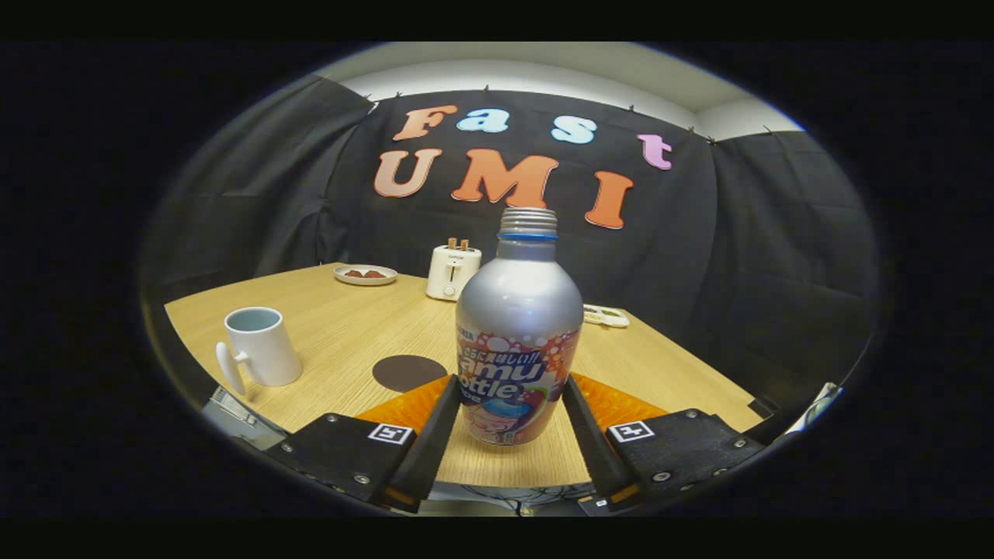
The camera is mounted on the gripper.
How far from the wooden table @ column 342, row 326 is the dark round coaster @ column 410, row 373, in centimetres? Straight line: 18.7 centimetres.
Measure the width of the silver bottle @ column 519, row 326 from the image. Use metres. Close to 0.061 metres.
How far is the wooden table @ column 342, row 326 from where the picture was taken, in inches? Close to 14.1 inches.
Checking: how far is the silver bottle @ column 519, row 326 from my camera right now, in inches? It's roughly 4.2 inches from the lens.
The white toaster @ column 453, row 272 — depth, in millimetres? It's roughly 627 millimetres from the lens.
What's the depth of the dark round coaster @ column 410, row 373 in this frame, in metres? It's 0.277 metres away.
